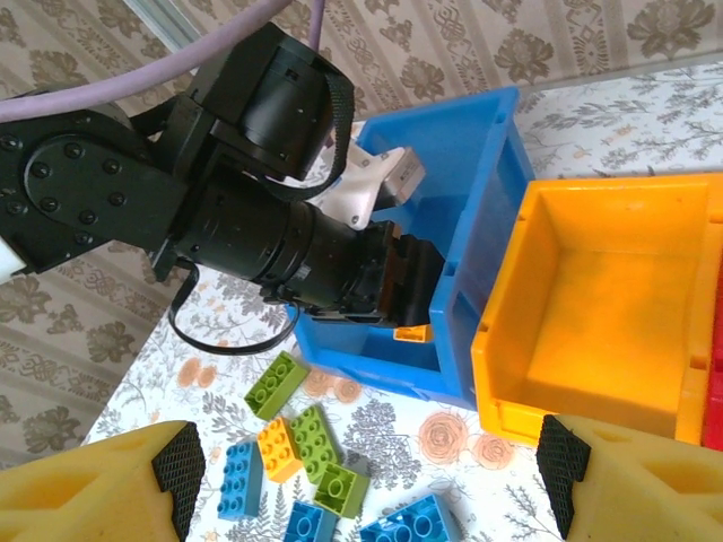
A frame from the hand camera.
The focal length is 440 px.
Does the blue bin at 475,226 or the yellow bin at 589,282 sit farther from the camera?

the yellow bin

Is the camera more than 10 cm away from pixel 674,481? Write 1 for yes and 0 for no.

0

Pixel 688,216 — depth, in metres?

0.281 m

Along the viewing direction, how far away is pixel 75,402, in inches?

25.8 in

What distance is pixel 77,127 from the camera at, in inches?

6.6 in

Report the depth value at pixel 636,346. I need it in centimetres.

30.1 cm

